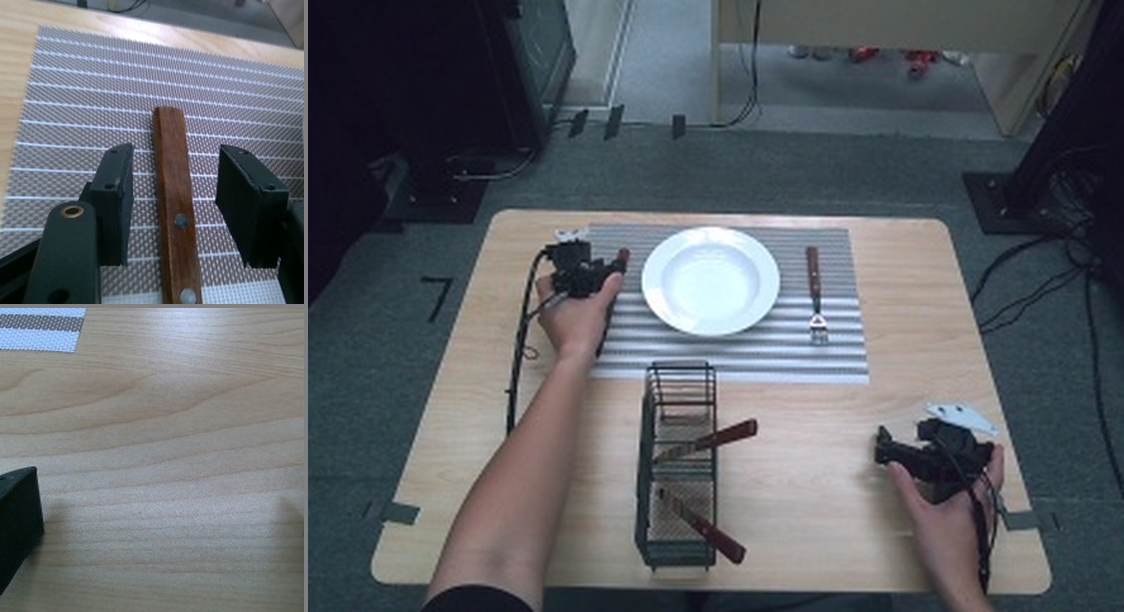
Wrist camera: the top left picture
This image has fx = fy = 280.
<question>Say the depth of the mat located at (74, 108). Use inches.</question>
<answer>5.5 inches</answer>
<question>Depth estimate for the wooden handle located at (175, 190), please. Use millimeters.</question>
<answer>100 millimeters</answer>
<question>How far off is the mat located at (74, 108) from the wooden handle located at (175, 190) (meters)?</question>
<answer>0.073 meters</answer>
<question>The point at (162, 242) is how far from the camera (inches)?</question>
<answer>3.8 inches</answer>
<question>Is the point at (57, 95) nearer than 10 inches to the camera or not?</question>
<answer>yes</answer>
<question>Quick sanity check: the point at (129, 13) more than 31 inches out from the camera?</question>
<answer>yes</answer>
